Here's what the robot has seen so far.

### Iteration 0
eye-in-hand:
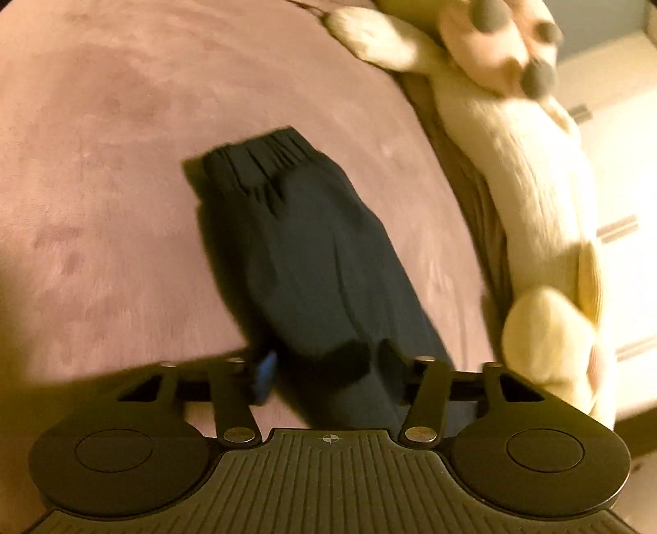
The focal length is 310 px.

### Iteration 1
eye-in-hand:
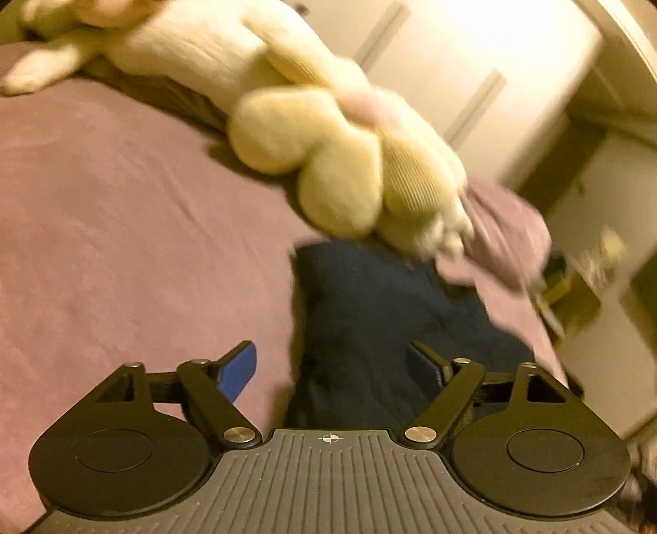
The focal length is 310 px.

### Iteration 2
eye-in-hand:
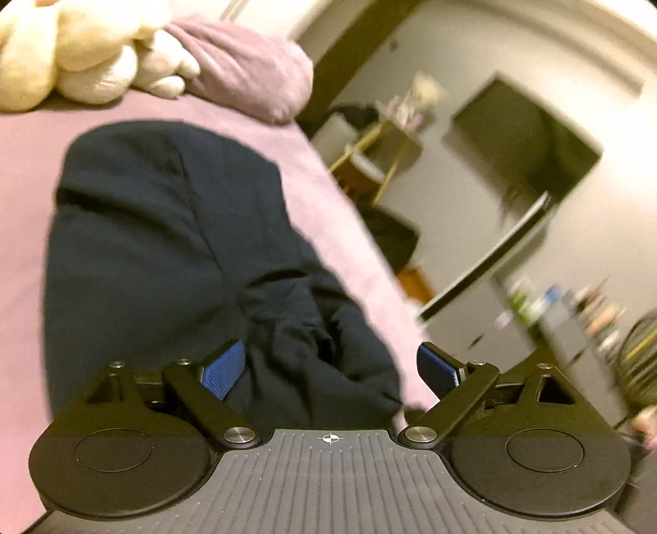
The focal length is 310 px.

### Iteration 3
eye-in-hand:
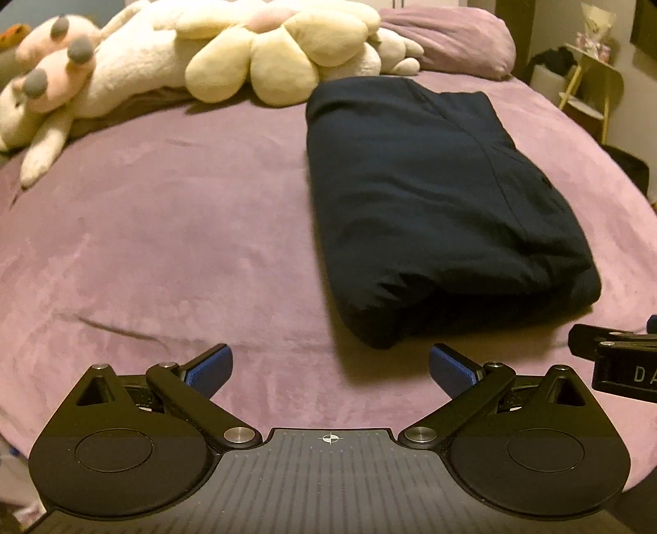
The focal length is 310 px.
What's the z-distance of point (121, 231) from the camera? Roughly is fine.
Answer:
0.35 metres.
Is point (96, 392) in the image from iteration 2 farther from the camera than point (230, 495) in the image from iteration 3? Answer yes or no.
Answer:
Yes.
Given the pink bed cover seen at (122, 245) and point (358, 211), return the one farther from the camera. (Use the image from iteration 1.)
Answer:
Point (358, 211).
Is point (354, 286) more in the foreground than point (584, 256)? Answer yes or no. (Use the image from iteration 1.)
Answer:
Yes.
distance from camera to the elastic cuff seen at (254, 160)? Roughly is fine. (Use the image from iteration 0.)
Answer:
0.15 metres.
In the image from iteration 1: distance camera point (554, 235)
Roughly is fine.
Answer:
2.39 metres.
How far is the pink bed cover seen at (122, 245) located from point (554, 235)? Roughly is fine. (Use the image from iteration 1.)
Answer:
3.22 metres.
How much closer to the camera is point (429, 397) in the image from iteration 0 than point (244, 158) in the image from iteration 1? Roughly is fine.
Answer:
0.42 metres.
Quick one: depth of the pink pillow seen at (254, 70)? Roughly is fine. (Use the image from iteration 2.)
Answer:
0.67 metres.
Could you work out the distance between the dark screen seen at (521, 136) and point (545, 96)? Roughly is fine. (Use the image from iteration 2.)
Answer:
0.41 metres.
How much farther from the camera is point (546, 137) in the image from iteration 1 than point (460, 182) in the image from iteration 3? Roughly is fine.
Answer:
2.69 metres.
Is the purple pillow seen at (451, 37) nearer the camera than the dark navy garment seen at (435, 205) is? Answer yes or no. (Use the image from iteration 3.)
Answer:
No.
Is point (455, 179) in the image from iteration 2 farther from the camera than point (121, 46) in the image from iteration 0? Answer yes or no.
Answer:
Yes.
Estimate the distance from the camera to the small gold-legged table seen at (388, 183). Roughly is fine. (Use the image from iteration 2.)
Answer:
2.25 metres.
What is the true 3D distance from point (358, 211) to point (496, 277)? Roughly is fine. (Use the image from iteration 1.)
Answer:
0.57 metres.
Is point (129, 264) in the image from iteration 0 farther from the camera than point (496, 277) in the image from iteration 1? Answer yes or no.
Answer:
No.
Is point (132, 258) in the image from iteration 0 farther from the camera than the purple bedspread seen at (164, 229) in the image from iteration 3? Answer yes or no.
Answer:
No.
